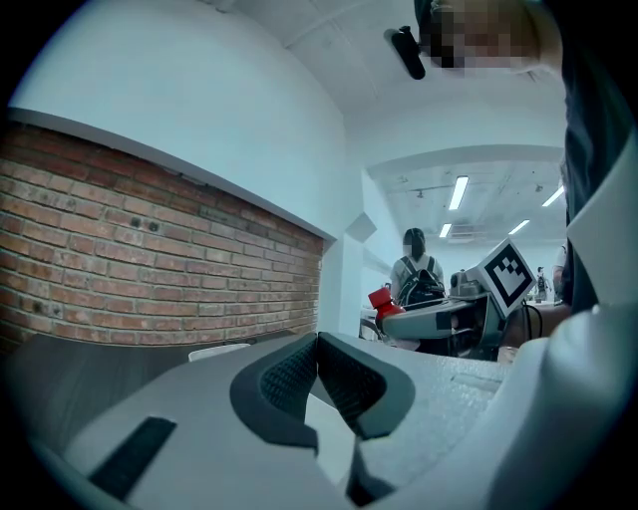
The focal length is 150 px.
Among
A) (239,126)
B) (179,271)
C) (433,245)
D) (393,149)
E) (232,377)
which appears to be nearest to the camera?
(232,377)

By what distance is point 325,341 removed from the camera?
0.100 m

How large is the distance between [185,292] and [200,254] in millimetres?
169

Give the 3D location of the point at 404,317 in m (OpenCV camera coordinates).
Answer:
(0.098, 0.070, 0.150)

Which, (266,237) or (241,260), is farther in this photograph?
(266,237)

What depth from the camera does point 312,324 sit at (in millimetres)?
1120

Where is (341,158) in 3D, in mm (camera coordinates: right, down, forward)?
(237, -969, 1344)

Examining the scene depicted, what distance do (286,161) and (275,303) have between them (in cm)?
82.7

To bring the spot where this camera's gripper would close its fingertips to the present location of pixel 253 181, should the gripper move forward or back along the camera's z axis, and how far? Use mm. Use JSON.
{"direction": "forward", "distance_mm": 500}

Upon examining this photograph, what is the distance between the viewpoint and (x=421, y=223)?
3.951 metres

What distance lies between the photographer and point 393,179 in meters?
2.565

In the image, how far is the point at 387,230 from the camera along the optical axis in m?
2.955

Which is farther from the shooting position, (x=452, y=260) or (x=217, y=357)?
(x=452, y=260)

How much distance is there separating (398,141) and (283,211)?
1.283 m

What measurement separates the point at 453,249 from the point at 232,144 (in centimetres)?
521.9

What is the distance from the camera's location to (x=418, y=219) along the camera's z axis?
380.9 cm

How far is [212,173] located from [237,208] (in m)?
0.235

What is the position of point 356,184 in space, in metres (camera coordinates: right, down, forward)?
(0.325, -0.599, 1.178)

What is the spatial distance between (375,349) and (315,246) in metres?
1.120

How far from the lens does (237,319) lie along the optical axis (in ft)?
2.171

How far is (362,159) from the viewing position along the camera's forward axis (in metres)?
1.306

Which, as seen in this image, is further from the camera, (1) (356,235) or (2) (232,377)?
(1) (356,235)

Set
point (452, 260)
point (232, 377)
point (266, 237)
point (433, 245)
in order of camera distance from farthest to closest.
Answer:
point (433, 245)
point (452, 260)
point (266, 237)
point (232, 377)

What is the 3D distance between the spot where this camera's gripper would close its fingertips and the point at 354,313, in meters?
1.295

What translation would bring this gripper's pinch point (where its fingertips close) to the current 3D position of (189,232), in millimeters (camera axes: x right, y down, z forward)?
(-534, -150, 401)

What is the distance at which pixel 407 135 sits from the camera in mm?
1055

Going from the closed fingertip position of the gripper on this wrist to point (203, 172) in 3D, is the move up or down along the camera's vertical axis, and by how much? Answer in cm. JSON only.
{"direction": "up", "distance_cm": 37.2}
